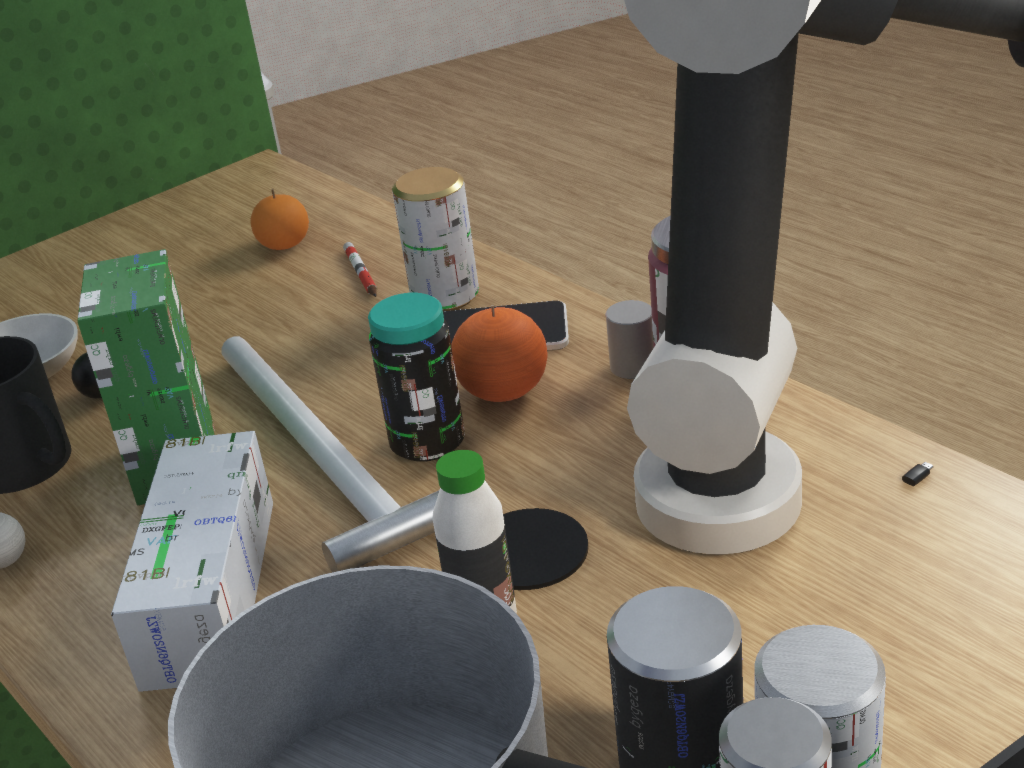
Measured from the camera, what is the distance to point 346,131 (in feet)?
12.186

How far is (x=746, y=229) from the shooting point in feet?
2.809

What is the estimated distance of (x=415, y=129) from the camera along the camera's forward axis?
3.674 m

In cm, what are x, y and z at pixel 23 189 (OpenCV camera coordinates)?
(-52.8, -21.0, 150.1)

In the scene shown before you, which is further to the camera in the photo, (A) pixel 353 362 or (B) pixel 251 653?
(A) pixel 353 362

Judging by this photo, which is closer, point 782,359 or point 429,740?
point 429,740

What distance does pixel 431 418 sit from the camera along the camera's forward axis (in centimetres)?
108.1

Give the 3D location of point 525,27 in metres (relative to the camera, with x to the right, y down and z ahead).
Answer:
(0.040, -1.063, 4.142)

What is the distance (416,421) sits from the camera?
108.0cm

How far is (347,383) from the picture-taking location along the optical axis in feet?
4.001

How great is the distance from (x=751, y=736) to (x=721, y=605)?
121 millimetres

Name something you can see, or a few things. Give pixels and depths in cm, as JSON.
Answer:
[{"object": "bottle", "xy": [471, 526], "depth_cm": 88.3}, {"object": "jar", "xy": [416, 376], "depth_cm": 105.8}]

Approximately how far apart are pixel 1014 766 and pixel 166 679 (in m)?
0.534

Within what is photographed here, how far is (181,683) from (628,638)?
9.70 inches

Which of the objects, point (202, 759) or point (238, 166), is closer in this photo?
point (202, 759)

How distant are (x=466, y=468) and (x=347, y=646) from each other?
0.132 metres

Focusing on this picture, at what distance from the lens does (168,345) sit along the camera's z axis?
1033mm

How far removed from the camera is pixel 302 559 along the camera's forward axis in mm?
1022
